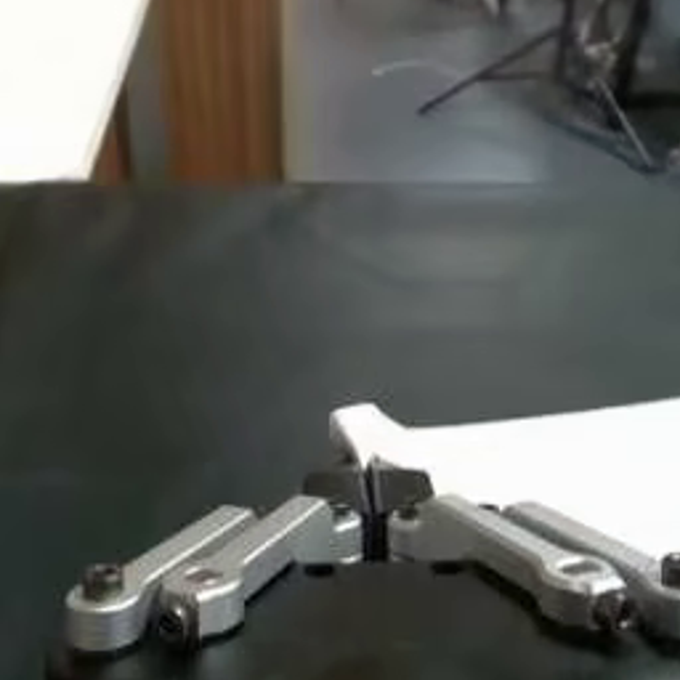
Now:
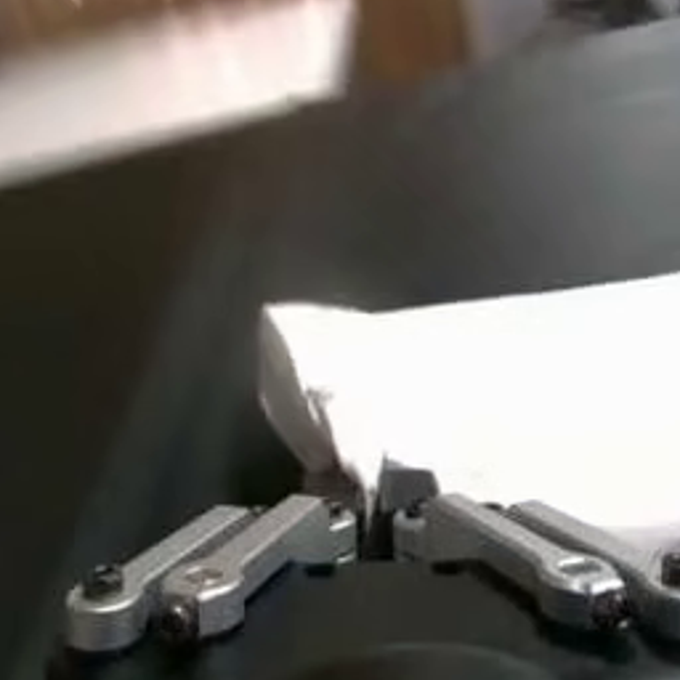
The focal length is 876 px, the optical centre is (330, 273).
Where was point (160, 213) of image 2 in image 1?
out of view
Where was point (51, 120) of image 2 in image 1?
out of view
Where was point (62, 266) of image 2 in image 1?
out of view
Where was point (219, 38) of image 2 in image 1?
out of view
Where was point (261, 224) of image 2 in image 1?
out of view
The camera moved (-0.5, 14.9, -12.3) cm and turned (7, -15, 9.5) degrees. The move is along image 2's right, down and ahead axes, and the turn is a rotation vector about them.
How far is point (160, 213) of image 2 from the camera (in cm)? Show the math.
In image 1: out of view, so can't triangulate
Estimated depth ≈ 50.9 cm
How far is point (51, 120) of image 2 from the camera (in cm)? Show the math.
In image 1: out of view, so can't triangulate
Estimated depth ≈ 80.0 cm
